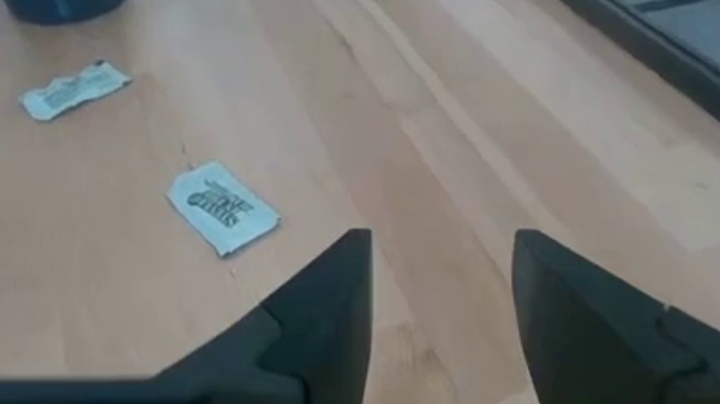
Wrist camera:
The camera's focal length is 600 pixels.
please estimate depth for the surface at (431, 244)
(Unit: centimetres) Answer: 29.8
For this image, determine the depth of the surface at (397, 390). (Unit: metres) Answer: 0.244
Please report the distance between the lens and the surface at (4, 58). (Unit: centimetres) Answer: 41.2
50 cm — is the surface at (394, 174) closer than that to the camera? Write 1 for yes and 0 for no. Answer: 1
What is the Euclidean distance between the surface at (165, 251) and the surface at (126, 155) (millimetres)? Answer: 79
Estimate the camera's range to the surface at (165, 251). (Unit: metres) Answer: 0.294
